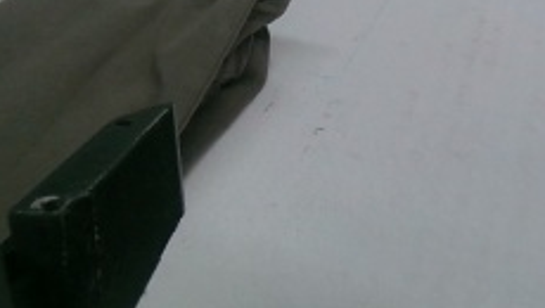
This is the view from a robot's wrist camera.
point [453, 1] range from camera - 0.272 meters
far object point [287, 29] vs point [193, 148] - Point [287, 29]
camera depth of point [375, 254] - 0.177 meters
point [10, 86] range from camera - 0.247 meters
